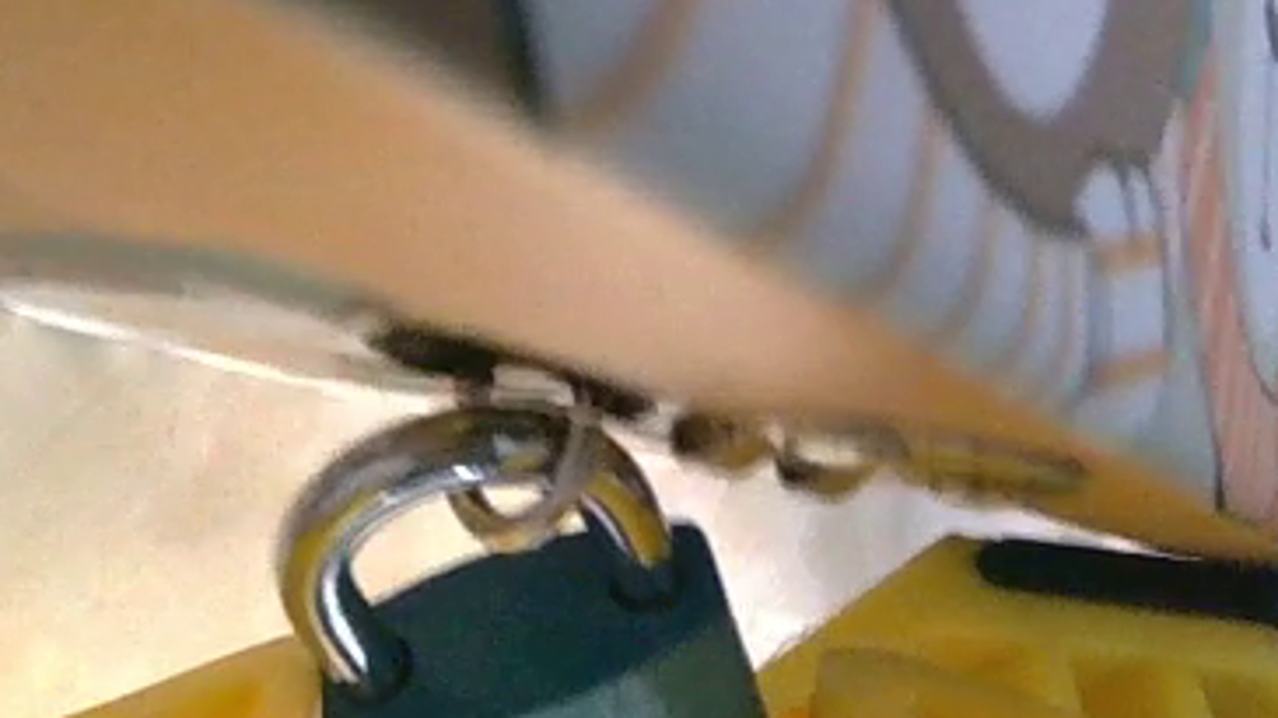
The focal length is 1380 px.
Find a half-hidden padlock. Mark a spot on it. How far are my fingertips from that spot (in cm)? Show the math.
Where the fingertips would meet: pixel (591, 710), depth ≈ 9.4 cm
Half-hidden padlock: pixel (551, 705), depth ≈ 7.6 cm
Ahead = object depth - fingertip depth = 7.6 - 9.4 = -1.8 cm
Right of the fingertips ≈ -0.2 cm
Down from the fingertips ≈ -0.7 cm
Straight-line distance = sqrt(ahead^2 + right^2 + down^2) = sqrt((-1.8)^2 + (-0.2)^2 + (-0.7)^2) = 1.9 cm
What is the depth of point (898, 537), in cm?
22.4
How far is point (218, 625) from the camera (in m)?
0.11
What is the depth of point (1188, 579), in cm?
11.9
